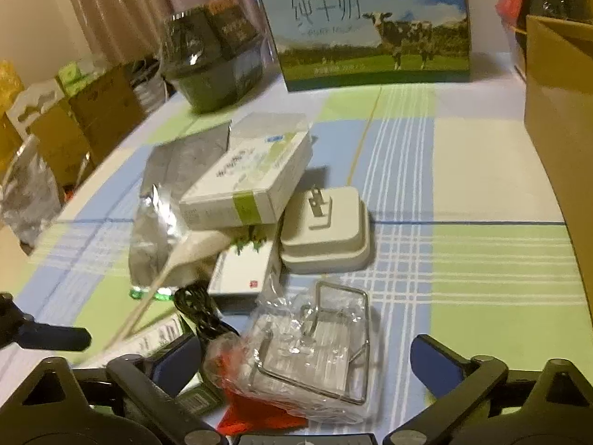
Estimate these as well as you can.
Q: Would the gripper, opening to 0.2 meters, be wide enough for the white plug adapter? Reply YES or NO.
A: YES
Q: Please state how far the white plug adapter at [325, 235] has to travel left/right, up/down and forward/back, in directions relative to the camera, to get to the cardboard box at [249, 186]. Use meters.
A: Left 0.049 meters, up 0.031 meters, back 0.009 meters
